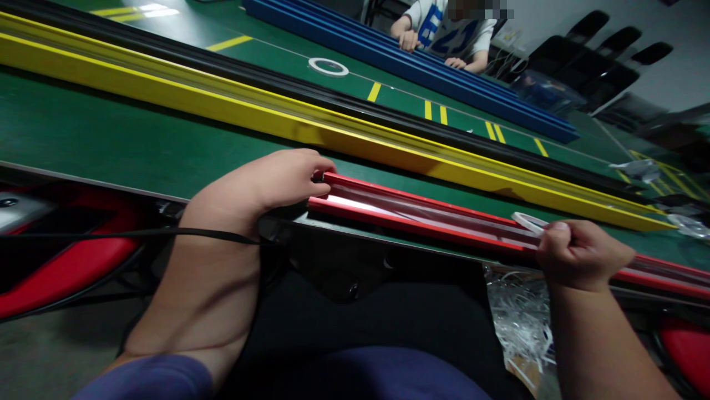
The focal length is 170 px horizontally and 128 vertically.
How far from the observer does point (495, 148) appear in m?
0.410

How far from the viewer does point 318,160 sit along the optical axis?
21.3 cm

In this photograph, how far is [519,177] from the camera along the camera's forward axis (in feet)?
1.142

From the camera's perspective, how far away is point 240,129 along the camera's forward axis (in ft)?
0.941

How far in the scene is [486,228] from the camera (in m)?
0.312

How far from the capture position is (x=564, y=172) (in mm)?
443

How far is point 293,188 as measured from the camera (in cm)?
18.8

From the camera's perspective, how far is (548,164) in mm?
454

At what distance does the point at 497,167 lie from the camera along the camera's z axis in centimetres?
34.2
